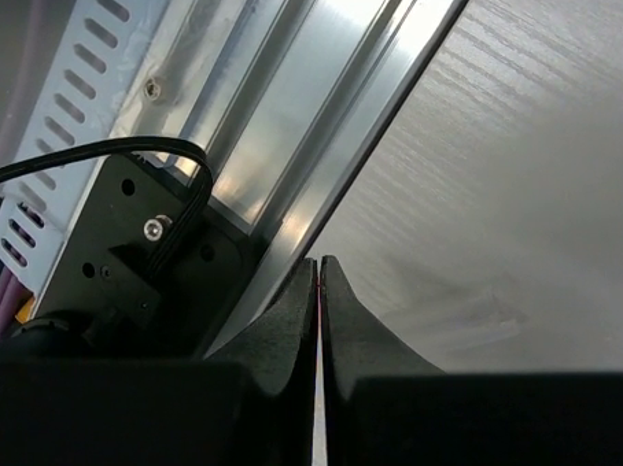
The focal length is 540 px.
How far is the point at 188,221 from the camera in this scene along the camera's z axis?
19.2 centimetres

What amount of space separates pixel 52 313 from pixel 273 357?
0.173 meters

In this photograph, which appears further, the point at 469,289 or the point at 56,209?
the point at 56,209

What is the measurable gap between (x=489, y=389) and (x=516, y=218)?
5.35 inches

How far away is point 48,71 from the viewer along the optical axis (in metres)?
0.216

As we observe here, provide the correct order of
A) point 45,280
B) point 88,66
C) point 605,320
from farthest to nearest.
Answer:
point 45,280
point 88,66
point 605,320

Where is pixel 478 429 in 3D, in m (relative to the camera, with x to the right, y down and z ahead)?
(0.010, 0.012, 0.032)

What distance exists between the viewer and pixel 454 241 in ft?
0.550

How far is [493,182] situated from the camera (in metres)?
0.160

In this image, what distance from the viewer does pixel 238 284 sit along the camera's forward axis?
0.190m

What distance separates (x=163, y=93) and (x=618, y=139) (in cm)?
14.7

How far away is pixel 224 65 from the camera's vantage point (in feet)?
0.604

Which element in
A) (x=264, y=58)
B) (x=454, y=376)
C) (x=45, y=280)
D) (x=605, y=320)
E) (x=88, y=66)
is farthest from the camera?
(x=45, y=280)

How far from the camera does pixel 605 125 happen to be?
0.145 m

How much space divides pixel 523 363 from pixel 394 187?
0.068m

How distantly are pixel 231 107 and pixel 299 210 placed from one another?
0.142 ft

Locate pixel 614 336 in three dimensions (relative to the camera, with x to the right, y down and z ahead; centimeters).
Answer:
(8.7, 3.0, 15.5)

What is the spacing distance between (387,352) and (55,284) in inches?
7.15

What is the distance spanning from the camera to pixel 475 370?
0.176 metres

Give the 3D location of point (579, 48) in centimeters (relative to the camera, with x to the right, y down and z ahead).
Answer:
(7.4, -5.1, 14.4)

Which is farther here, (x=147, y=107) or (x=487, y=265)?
(x=147, y=107)

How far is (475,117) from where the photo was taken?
158mm

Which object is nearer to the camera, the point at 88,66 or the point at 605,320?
the point at 605,320
